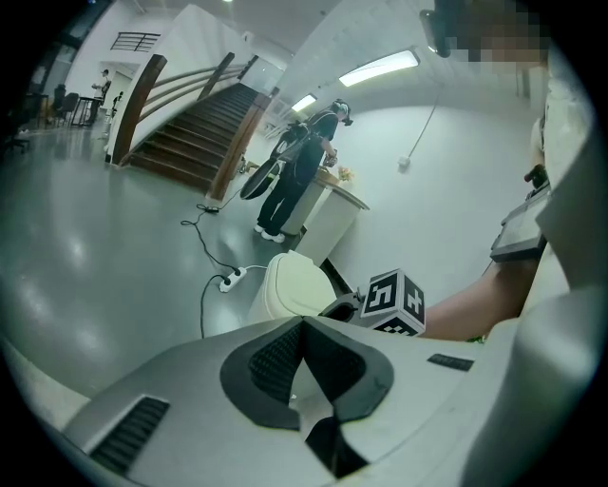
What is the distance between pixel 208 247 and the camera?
875 mm

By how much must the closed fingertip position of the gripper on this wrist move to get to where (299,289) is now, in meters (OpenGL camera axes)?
(-0.020, -0.070, -0.247)

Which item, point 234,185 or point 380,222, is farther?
point 234,185

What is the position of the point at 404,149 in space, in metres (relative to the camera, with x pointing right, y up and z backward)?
(1.011, 0.933, -1.126)

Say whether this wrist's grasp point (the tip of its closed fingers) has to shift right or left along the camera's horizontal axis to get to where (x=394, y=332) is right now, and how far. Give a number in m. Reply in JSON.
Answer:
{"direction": "right", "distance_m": 0.106}

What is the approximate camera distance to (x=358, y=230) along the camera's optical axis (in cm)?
140.6

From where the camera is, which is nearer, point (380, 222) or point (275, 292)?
point (275, 292)

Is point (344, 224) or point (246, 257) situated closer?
point (246, 257)

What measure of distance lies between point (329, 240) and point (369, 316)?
1.069 metres

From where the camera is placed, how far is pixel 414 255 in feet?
3.038

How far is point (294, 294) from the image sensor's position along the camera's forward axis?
330 millimetres

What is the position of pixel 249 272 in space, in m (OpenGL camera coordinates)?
(-0.368, -0.206, -0.909)

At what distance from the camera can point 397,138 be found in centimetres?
120.1

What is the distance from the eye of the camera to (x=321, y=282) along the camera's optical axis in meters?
0.450

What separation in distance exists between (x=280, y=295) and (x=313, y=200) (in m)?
1.522

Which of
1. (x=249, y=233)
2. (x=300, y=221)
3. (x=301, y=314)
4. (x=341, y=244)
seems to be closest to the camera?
(x=301, y=314)

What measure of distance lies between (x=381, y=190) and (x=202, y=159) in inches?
91.27

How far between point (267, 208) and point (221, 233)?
0.518 metres

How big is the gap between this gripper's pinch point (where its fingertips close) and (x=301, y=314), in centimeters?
20.4

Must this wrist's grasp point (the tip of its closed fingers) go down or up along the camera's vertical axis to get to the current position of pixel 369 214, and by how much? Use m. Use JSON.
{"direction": "up", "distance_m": 0.326}

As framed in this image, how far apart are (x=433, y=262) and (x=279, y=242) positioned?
139.6cm

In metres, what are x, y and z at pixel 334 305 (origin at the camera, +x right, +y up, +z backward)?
(0.063, -0.132, -0.276)

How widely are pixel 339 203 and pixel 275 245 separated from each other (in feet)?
2.451

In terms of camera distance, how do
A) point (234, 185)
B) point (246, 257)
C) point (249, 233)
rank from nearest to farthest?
point (246, 257), point (249, 233), point (234, 185)

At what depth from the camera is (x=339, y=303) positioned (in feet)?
0.885

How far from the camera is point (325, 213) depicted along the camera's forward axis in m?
1.168

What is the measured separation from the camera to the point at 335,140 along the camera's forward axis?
2138 millimetres
